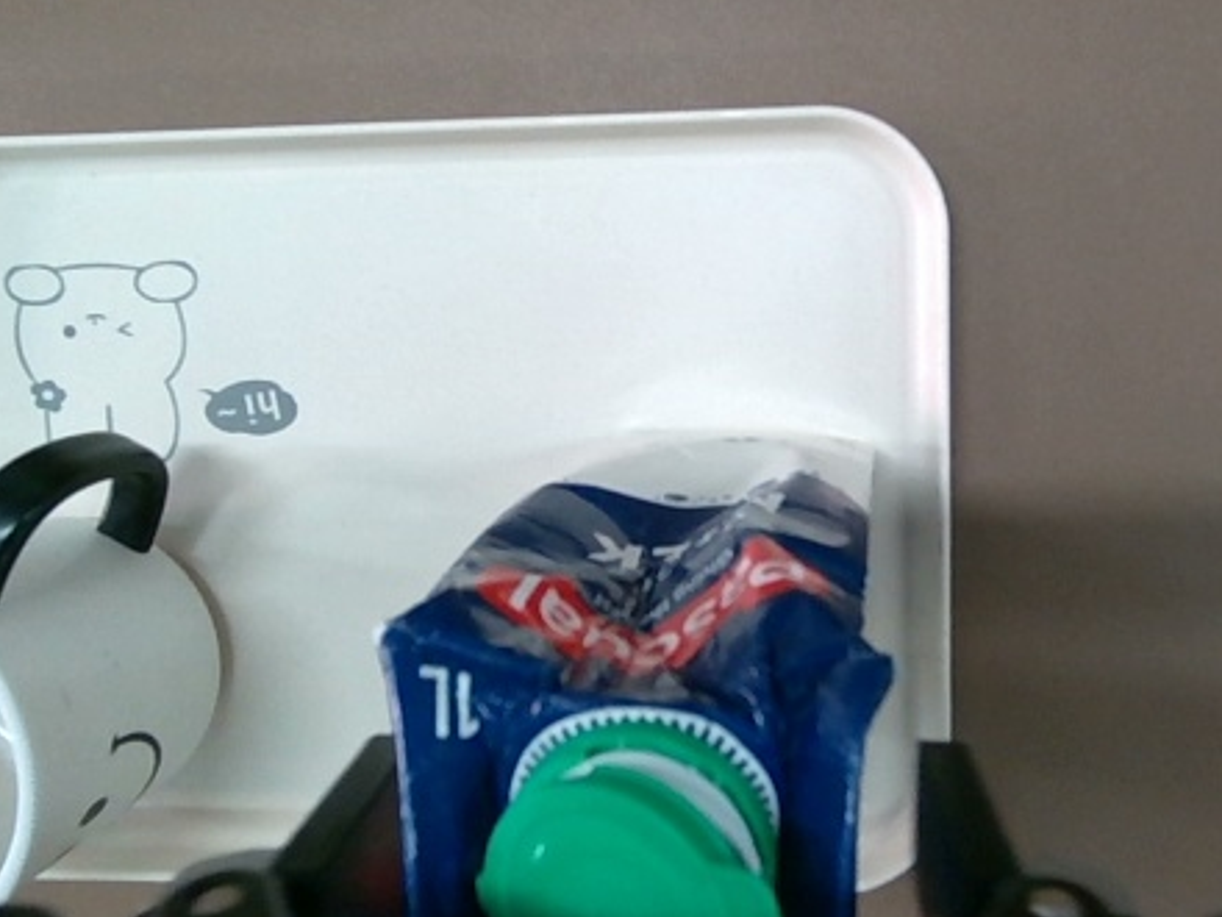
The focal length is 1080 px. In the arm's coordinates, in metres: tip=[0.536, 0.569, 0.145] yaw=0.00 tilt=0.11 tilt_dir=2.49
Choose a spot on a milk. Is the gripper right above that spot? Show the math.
Milk: pixel (642, 768)
Spot straight below the gripper: (677, 787)
Error right in the picture ≈ 0.003 m
Error up in the picture ≈ 0.021 m
Picture right, in the arm's axes = (cos(yaw), sin(yaw)) = (cos(0.00), sin(0.00)) = (1.000, 0.000)
Picture up, in the arm's axes = (-sin(yaw), cos(yaw)) = (0.000, 1.000)
Move = error right × picture right + error up × picture up = 0.003 × (1.000, 0.000) + 0.021 × (0.000, 1.000) = (0.003, 0.021) m
Goal = tip + move = (0.536, 0.569) + (0.003, 0.021) = (0.539, 0.590) m
Length of the move = √(0.003² + 0.021²) = 0.021 m
Lined up (within 0.02 m)? 0.021 ≥ 0.02, so no
